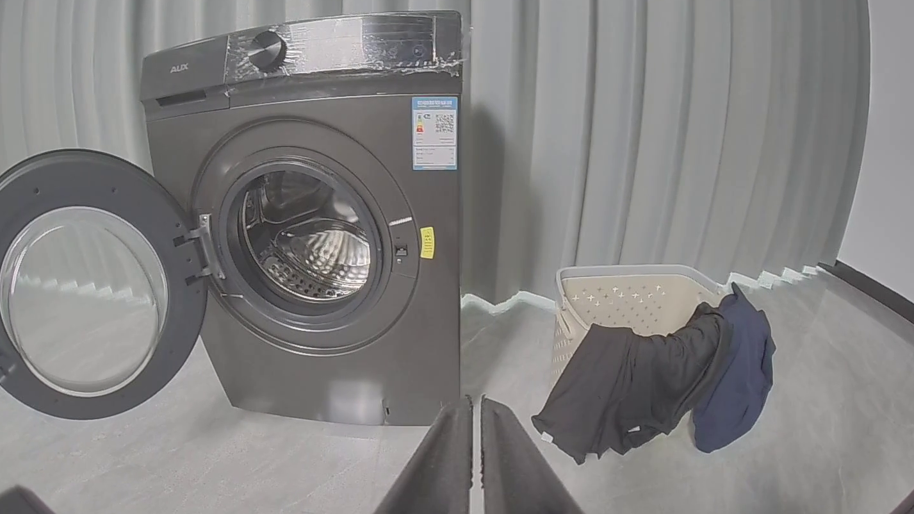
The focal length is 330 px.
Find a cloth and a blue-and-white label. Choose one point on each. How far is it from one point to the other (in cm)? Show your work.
Cloth: pixel (625, 389), depth ≈ 50.6 cm
Blue-and-white label: pixel (433, 115), depth ≈ 48.2 cm
Offset in the image plane ≈ 55.2 cm
Depth offset = 50.6 - 48.2 = 2.4 cm
Straight-line distance = sqrt(offset in the image plane^2 + depth offset^2) = sqrt(55.2^2 + 2.4^2) = 55.3 cm
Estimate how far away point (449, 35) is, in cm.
44.2
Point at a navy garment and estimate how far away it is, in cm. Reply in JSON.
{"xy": [727, 409], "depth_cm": 51.9}
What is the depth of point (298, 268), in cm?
80.3
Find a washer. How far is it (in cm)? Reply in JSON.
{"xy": [292, 228], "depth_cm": 85.6}
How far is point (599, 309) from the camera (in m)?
0.787
